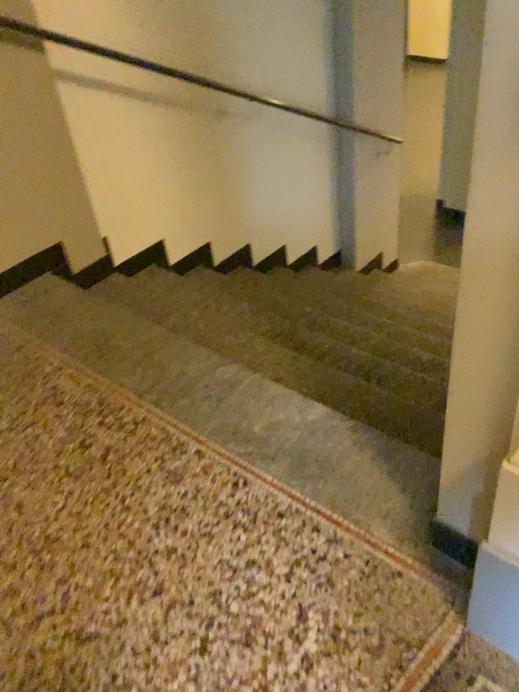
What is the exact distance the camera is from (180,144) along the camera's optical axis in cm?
327

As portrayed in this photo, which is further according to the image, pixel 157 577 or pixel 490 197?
pixel 157 577

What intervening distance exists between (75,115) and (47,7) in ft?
1.31

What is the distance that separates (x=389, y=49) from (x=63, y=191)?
2.32 metres

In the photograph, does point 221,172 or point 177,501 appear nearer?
point 177,501

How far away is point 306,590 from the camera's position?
4.87ft

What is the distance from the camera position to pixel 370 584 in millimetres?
1477

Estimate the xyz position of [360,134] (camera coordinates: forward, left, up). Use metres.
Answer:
(4.17, -0.63, 1.31)

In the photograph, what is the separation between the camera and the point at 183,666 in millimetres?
1383

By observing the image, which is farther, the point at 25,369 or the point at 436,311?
the point at 436,311

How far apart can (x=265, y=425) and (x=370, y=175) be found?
9.58 ft

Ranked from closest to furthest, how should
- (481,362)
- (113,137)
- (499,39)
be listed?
(499,39)
(481,362)
(113,137)

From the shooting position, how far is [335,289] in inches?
153

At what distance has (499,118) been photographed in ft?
2.95

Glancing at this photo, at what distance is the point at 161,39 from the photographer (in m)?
2.96

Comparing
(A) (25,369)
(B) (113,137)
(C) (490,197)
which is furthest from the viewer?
(B) (113,137)

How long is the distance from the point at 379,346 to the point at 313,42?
196 centimetres

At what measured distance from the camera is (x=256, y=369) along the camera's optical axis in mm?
2323

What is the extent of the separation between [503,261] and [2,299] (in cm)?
212

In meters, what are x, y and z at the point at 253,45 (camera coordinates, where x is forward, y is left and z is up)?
(3.42, 0.03, 1.52)

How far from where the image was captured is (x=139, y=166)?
10.2 ft

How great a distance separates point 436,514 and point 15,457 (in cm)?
119

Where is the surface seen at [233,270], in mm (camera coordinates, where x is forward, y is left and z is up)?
(3785, 144, 424)
